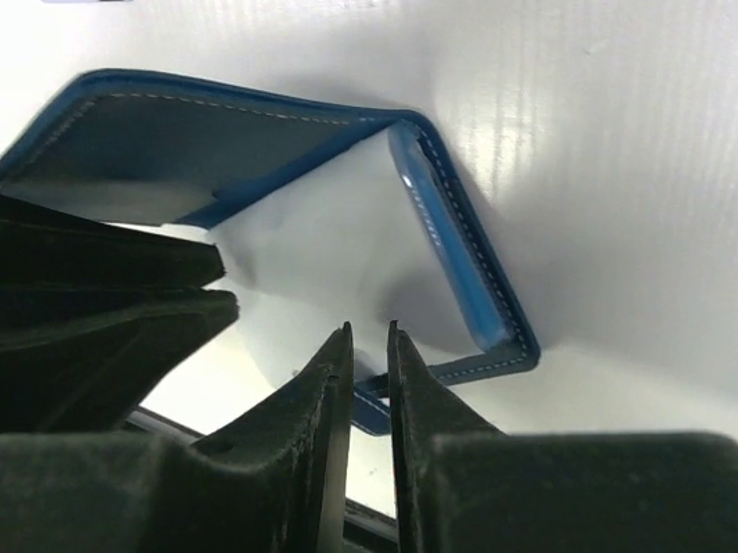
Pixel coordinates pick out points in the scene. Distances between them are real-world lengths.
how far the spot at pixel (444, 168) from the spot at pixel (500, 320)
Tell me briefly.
0.044 metres

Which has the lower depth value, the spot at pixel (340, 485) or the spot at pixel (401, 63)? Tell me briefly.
The spot at pixel (340, 485), I think.

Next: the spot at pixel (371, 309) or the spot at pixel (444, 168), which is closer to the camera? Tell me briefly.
The spot at pixel (444, 168) is closer.

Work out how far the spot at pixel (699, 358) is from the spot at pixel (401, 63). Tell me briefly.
They're about 0.107 metres apart.

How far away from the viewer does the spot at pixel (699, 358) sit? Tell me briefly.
I'd say 0.132 metres.

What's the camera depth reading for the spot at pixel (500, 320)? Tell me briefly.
Somewhere near 0.147 metres.

